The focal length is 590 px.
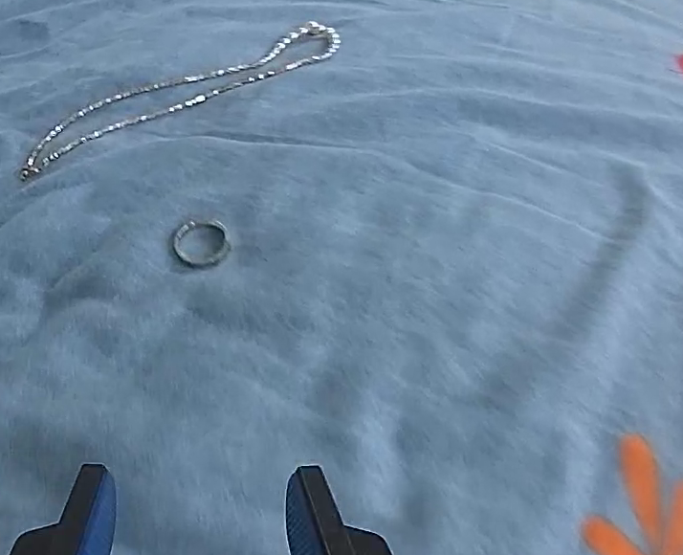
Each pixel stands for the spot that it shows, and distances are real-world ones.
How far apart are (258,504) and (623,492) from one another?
11.2 centimetres

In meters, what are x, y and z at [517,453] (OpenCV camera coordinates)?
(0.054, 0.050, 0.166)

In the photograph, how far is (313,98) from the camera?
0.28 meters

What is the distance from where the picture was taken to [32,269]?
0.682 ft

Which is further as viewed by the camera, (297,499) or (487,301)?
(487,301)

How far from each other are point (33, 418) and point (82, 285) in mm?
55

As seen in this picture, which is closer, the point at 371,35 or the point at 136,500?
the point at 136,500

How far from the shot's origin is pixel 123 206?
0.749 feet

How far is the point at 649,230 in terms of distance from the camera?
233 millimetres

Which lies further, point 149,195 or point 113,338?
point 149,195

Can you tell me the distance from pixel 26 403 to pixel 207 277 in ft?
0.25

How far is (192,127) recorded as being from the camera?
10.25 inches

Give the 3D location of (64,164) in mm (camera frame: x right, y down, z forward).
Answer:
(-125, -55, 247)

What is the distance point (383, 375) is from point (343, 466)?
3.2cm

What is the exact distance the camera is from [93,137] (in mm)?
259

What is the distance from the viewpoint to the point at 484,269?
0.691 ft

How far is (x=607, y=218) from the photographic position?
236 mm
